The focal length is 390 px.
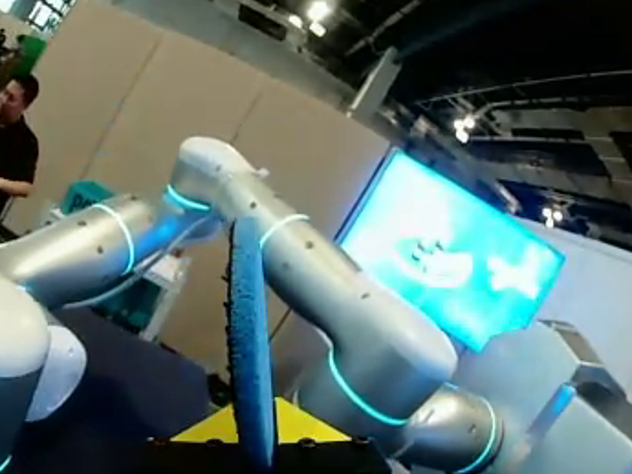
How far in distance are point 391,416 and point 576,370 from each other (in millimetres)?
259

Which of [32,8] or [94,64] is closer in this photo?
[94,64]

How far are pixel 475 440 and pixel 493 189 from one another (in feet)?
23.78

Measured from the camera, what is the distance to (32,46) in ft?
11.65

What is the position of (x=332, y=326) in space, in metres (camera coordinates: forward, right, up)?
(0.412, 0.019, -0.097)

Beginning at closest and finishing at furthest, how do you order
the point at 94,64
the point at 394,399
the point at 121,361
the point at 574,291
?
the point at 394,399 < the point at 121,361 < the point at 574,291 < the point at 94,64

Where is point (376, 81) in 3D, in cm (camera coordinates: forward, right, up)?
(586.7, 102.6, 250.2)

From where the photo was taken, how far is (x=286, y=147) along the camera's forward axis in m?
2.16

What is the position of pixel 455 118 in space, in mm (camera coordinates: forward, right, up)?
(6534, 2579, 2159)

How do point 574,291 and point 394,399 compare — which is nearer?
point 394,399

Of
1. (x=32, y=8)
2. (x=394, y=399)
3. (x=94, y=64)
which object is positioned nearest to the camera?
(x=394, y=399)

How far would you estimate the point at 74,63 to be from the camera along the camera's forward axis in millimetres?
1962

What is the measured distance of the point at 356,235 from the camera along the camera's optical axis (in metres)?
2.03

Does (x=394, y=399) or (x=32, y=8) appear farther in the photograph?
(x=32, y=8)

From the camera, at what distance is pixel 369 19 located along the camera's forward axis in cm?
550.1

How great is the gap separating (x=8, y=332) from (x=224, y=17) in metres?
7.20

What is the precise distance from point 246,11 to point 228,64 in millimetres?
5024

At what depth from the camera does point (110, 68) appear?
2.01 m

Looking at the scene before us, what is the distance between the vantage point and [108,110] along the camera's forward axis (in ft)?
6.71

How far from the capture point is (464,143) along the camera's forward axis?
6.84m

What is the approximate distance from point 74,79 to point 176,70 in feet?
2.31

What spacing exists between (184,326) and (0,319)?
2175 mm

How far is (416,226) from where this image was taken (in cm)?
191.2
